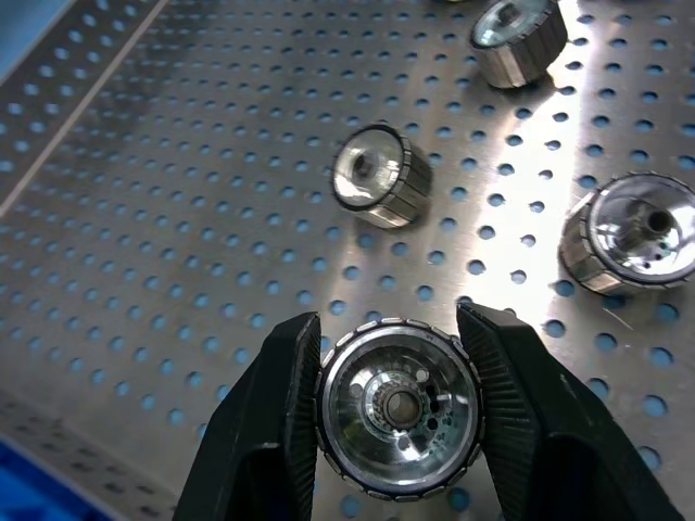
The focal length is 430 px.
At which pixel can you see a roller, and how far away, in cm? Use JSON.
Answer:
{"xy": [397, 407], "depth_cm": 9.4}

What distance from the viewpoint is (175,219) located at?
22.3 cm

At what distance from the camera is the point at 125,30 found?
12.10 inches

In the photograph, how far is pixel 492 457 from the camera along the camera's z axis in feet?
0.285

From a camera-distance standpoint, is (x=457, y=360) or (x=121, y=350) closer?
(x=457, y=360)

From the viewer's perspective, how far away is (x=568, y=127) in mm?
180

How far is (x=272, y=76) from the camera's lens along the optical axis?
24.7 cm

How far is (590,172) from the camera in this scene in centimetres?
17.0

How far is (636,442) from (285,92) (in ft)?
0.738

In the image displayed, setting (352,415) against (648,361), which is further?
(648,361)

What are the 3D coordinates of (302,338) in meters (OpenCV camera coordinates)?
(-0.010, 0.016, 0.093)

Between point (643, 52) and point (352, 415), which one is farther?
point (643, 52)

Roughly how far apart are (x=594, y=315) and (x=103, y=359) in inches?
8.41

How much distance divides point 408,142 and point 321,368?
106 mm

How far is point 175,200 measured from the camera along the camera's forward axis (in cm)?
23.1

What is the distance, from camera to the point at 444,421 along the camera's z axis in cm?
9.1

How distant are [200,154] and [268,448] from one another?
0.684ft

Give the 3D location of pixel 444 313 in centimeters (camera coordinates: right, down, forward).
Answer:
(3.7, 1.9, 16.3)
